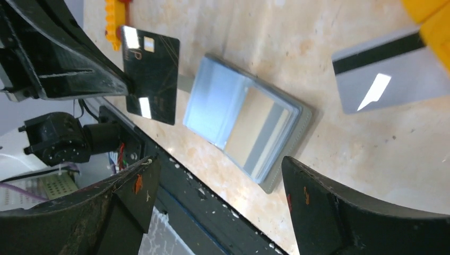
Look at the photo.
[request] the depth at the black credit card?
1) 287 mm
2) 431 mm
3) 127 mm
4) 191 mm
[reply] 4)
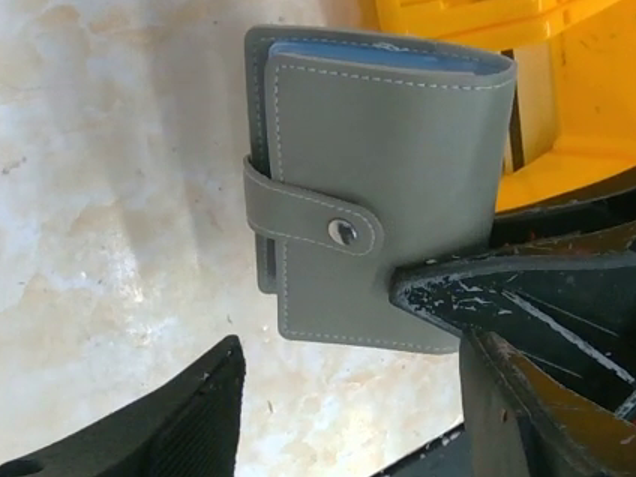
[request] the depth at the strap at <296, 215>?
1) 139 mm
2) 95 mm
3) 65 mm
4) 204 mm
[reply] 4)
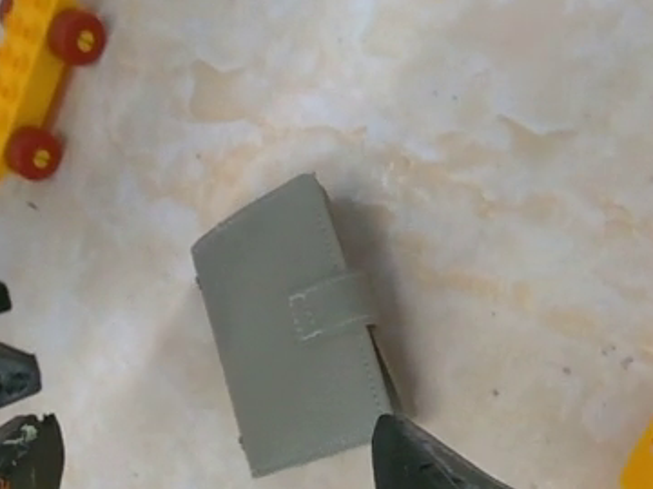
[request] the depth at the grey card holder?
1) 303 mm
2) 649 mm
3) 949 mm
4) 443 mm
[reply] 1)
